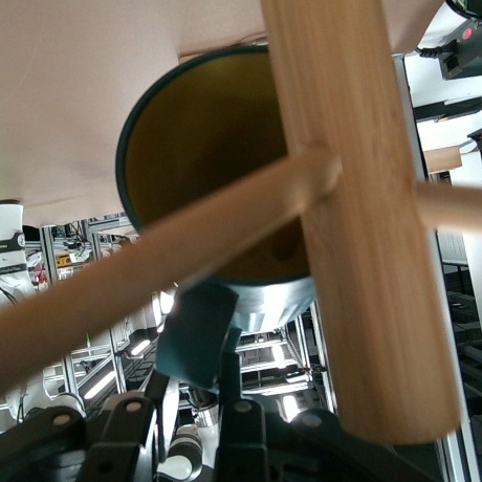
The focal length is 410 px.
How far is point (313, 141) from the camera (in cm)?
7.8
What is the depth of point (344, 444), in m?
0.099
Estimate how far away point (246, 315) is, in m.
0.149
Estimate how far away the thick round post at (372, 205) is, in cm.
7.6
